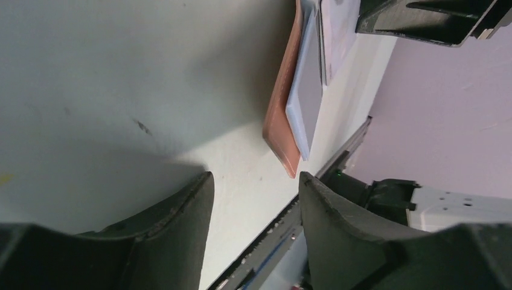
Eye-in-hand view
The gap between the jaw tips and the brown card holder seen at (x=278, y=135) is about 0.032 m.
